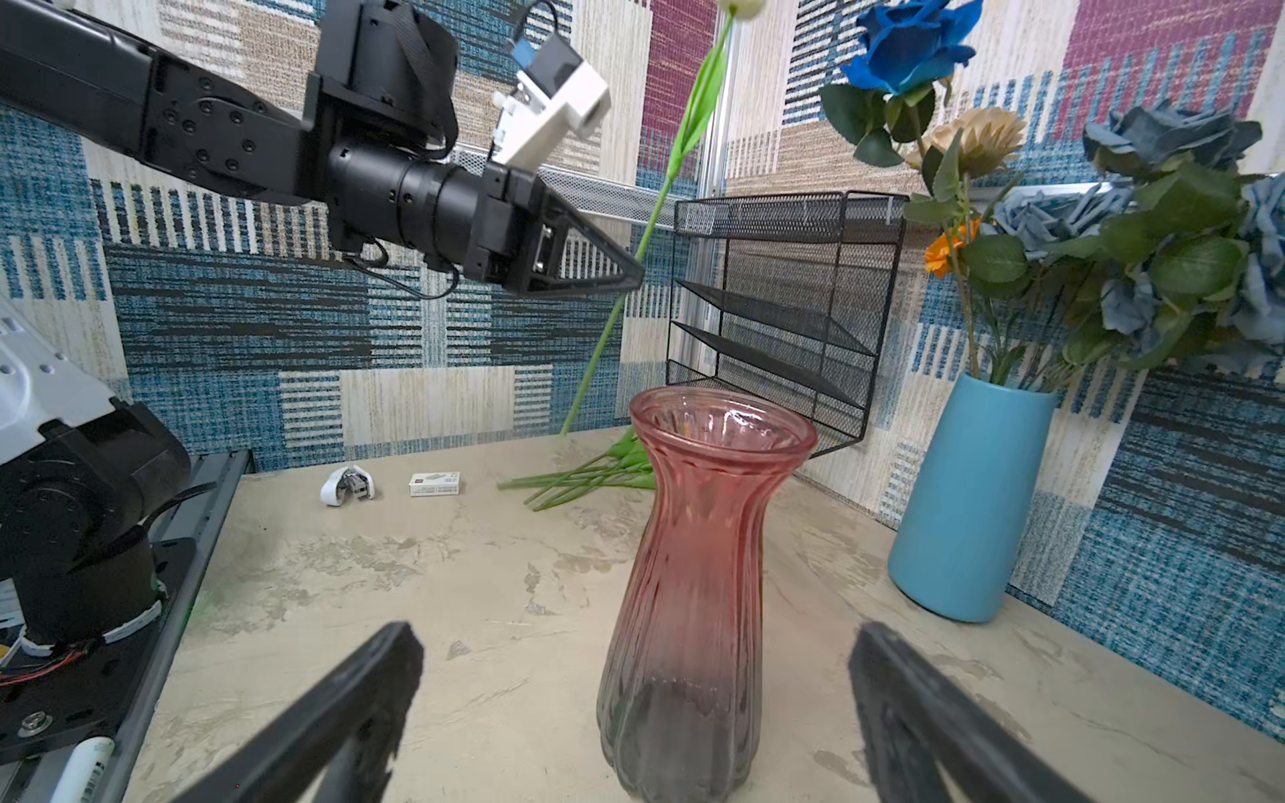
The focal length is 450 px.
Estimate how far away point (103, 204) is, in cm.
50.0
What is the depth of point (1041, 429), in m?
0.388
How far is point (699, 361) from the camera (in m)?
0.915
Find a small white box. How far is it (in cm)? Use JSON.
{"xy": [425, 483], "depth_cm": 56.3}
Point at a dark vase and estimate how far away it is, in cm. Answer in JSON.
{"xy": [680, 692], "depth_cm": 24.7}
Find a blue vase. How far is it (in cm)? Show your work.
Position in the image: (952, 559)
Opposite edges: (935, 612), (1007, 387)
Apparent size = sqrt((1007 - 935)^2 + (612 - 387)^2) = 236 px
Physical size ≈ 20.9 cm
Distance from the camera = focal length * physical size / apparent size = 450 * 20.9 / 236 = 39.9 cm
